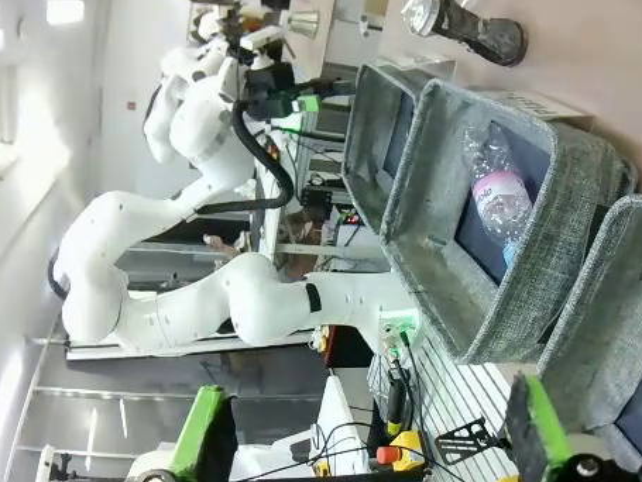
what is distance of point (466, 398) to the camera
Answer in m. Digits only.

0.856

is the camera less than 0.2 m away from point (457, 21)

no

Point (354, 288) is how far from the camera (m)? Digits only.

1.058

I need to know: is point (309, 138) nearer the camera than point (450, 11) is?

no

Point (100, 439) and point (352, 381): which is further from the camera?

point (100, 439)

